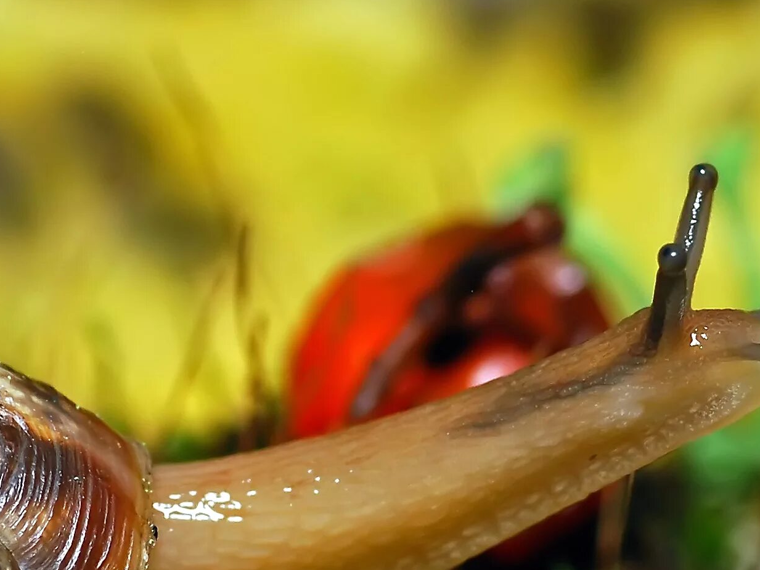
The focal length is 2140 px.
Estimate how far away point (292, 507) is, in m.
0.064
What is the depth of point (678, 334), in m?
0.063
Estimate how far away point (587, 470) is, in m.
0.064
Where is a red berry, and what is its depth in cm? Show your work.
Location: (445, 331)
Edge pixels: (287, 392), (587, 276)
Apparent size = √((587 - 287)² + (392 - 276)²) = 322 px
Actual size ≈ 1.2 cm
Distance from the camera = focal length · actual size / apparent size = 2140 · 1.2 / 322 = 8.0 cm
